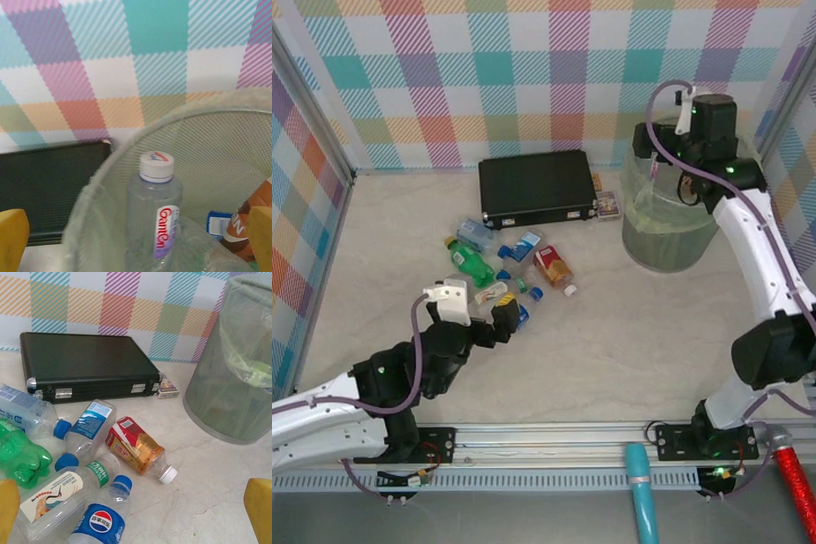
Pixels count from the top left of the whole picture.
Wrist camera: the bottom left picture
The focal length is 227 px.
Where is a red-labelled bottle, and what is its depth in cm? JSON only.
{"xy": [136, 449], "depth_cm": 36.6}
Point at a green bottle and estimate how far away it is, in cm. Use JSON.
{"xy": [3, 449], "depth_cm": 30.5}
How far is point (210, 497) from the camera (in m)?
0.390
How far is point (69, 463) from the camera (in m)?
0.328
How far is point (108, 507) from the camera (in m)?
0.280
